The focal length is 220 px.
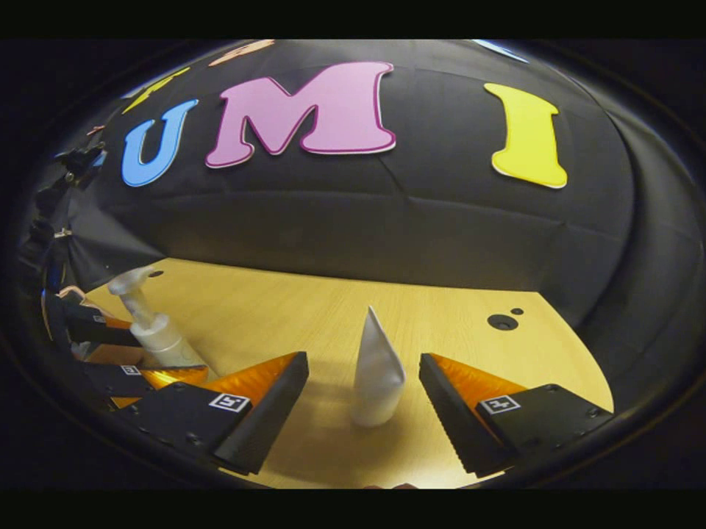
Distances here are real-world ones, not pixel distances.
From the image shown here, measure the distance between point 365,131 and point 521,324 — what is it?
46.3cm

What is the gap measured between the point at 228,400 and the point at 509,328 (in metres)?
0.380

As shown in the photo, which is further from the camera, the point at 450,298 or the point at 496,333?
the point at 450,298

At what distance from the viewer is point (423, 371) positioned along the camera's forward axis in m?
0.127

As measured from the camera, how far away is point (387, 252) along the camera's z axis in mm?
435

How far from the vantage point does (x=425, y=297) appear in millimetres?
399

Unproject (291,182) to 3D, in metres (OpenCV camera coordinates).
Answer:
(-0.118, -0.179, 0.385)

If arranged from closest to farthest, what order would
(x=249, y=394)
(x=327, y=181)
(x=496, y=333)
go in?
(x=249, y=394), (x=496, y=333), (x=327, y=181)

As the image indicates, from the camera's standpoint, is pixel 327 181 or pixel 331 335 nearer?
pixel 331 335

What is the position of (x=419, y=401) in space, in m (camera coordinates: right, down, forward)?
(0.064, 0.151, 0.169)

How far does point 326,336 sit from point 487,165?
0.417 meters

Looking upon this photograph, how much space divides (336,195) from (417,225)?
0.160 m

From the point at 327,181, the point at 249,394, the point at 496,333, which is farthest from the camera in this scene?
the point at 327,181

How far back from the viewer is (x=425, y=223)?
15.27 inches

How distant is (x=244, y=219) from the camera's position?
17.62 inches

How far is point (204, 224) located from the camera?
18.73 inches

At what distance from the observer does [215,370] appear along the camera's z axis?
7.74 inches

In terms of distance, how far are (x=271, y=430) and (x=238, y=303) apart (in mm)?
337

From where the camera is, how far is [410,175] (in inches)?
13.54

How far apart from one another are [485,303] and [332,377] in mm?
325

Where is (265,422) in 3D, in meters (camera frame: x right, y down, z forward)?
(-0.038, 0.073, 0.062)

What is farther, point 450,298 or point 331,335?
point 450,298

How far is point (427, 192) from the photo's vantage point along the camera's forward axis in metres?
0.354
